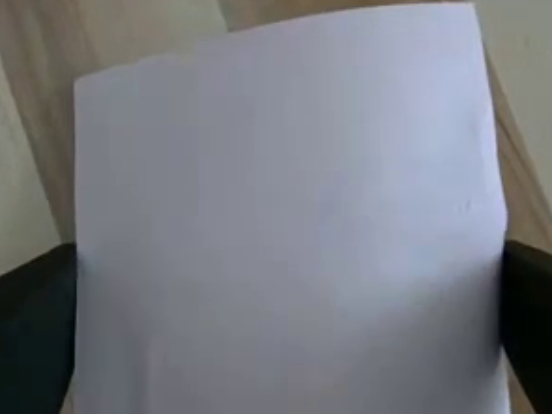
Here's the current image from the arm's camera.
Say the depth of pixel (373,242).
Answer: About 8.6 cm.
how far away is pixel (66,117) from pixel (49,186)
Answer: About 1.1 cm.
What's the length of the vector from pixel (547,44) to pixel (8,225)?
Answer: About 8.5 cm.
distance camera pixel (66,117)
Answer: About 9.1 cm.
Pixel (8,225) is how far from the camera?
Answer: About 9.2 cm.
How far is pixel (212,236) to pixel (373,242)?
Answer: About 2.2 cm.
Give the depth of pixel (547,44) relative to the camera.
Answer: About 8.9 cm.
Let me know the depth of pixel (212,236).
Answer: About 8.4 cm.
